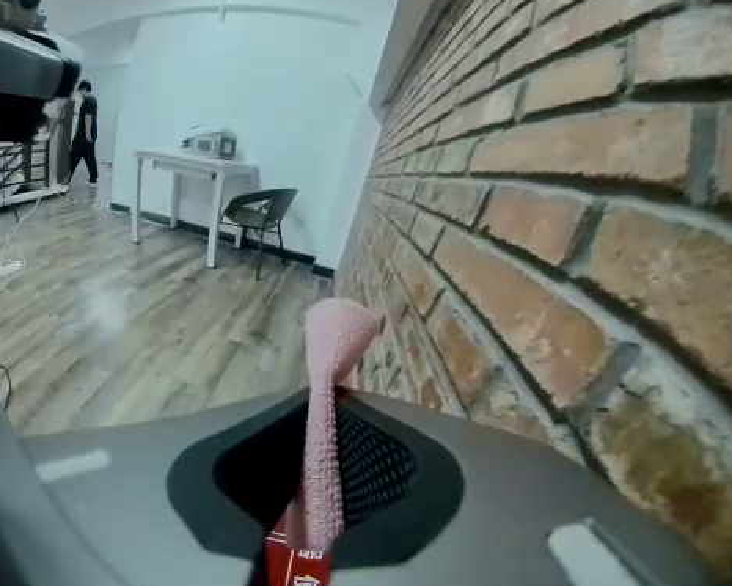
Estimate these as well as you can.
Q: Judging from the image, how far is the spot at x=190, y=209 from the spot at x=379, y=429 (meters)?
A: 2.45 meters
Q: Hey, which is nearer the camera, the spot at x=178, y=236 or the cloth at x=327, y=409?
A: The cloth at x=327, y=409
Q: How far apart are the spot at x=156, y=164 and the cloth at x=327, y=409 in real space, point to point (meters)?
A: 1.97 meters
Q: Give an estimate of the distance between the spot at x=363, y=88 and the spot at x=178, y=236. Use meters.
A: 2.02 meters
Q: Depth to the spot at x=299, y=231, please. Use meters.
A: 1.91 meters
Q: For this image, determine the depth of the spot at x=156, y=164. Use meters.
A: 1.10 meters
